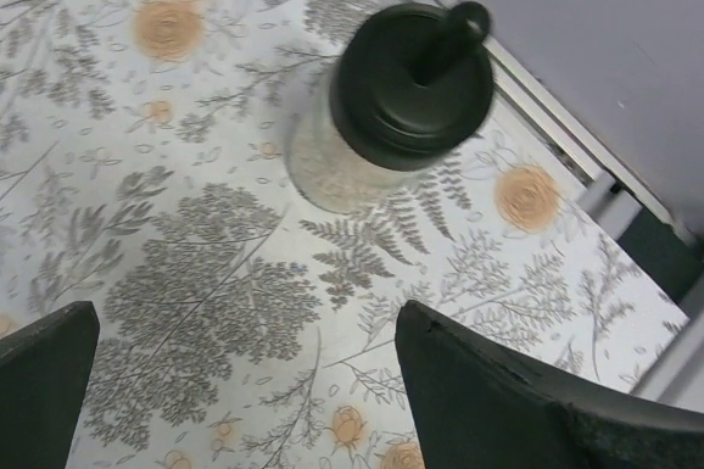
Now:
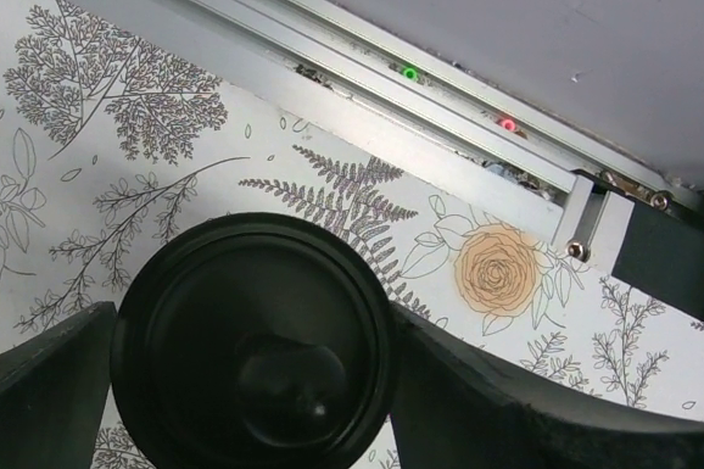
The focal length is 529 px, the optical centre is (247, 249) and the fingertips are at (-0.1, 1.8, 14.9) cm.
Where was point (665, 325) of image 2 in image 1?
[639, 286]
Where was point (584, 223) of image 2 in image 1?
[599, 204]
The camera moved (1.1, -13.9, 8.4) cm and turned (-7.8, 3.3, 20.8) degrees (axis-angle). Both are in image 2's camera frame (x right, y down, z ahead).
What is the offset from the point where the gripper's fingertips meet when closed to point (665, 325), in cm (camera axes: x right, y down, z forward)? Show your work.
Match in image 1: (639, 286)
Lens distortion: small
Corrected for the turn = (639, 286) rotated by (7.8, -3.3, -20.8) degrees = (576, 82)
Parallax in y = 82 - 325 = -243 px
Pixels from centre = 82 - 249 = -167 px
Depth = (focal length * move down - pixels from centre * move ahead) / parallax = (529 * (-13.9) - (-167) * 8.4) / (-243) = (-7353.1 - (-1402.8)) / (-243) = -5950.3 / (-243) = 24.5 cm
Right of the camera ~ 19.7 cm
Down from the camera ~ 3.6 cm
Offset = (right, down, depth) - fingertips = (19.7, 3.6, 24.5) - (-0.1, 1.8, 14.9) = (19.8, 1.8, 9.6) cm
Between the fingers? no
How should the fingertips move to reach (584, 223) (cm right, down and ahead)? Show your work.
Match in image 1: (599, 204)
Lens distortion: small
Corrected for the turn = (599, 204) rotated by (7.8, -3.3, -20.8) degrees = (518, 16)
Parallax in y = 16 - 223 = -207 px
Pixels from centre = 16 - 249 = -233 px
Depth = (focal length * move down - pixels from centre * move ahead) / parallax = (529 * (-13.9) - (-233) * 8.4) / (-207) = (-7353.1 - (-1957.2)) / (-207) = -5395.9 / (-207) = 26.1 cm
Right of the camera ~ 16.9 cm
Down from the camera ~ -1.3 cm
Offset = (right, down, depth) - fingertips = (16.9, -1.3, 26.1) - (-0.1, 1.8, 14.9) = (17.0, -3.1, 11.2) cm
Between the fingers? no
